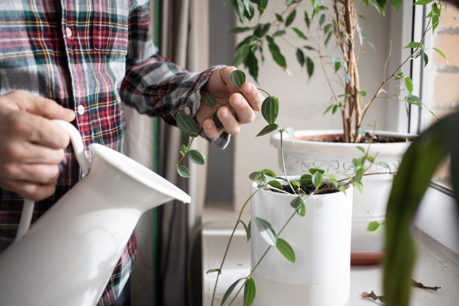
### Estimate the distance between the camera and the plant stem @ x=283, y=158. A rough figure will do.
Around 78 cm

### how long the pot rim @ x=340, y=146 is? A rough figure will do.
Around 23 cm

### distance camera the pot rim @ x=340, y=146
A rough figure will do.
Around 96 cm

